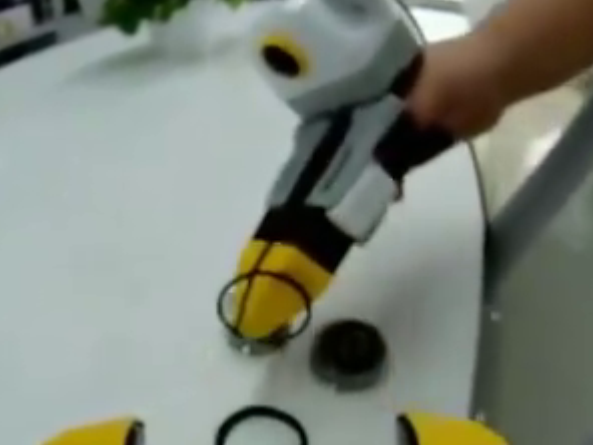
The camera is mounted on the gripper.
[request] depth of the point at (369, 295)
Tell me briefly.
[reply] From where the picture was taken, the point at (369, 295) is about 0.285 meters away.
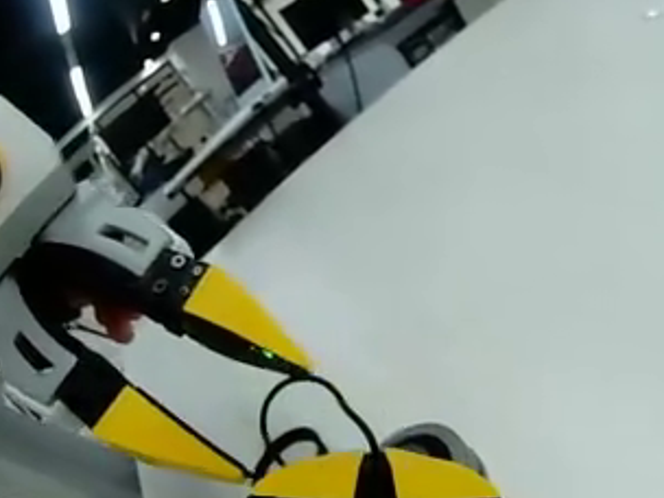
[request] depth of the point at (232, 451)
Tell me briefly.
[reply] From where the picture was taken, the point at (232, 451) is about 0.241 meters away.
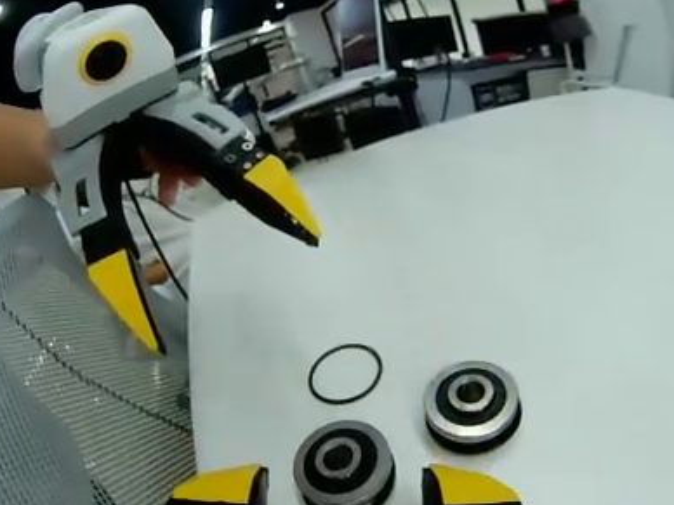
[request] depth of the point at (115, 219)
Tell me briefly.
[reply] From where the picture was taken, the point at (115, 219) is about 0.148 meters away.
